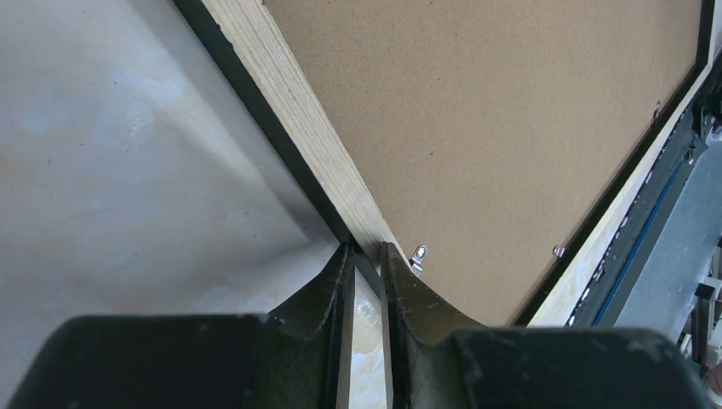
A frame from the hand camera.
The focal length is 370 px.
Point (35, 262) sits 9.8 cm from the camera.
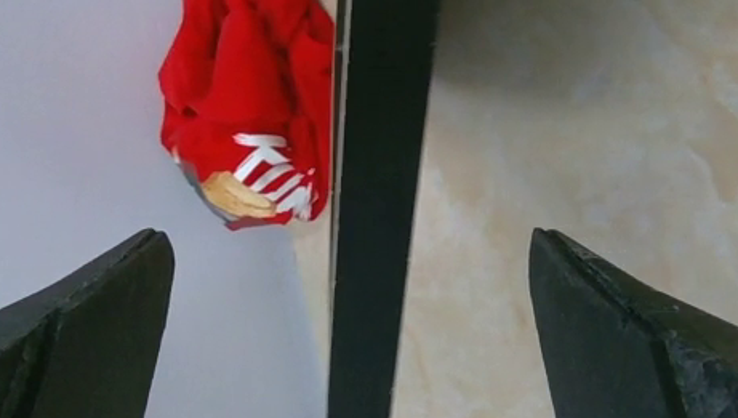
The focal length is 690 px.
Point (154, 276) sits 13.5 cm from the camera.
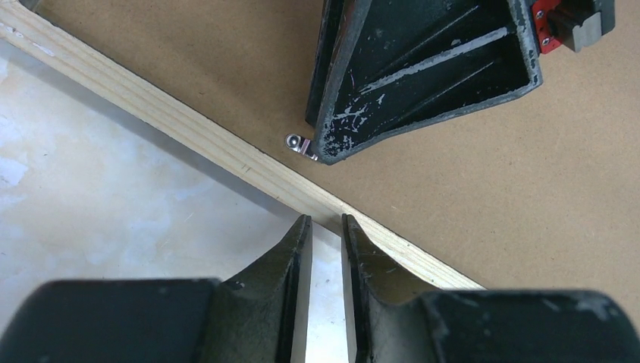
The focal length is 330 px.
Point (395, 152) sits 16.5 cm from the camera.
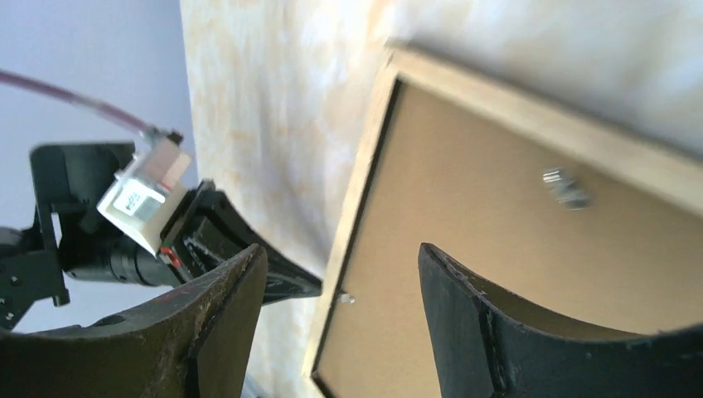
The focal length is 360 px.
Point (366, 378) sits 30.7 cm from the camera.
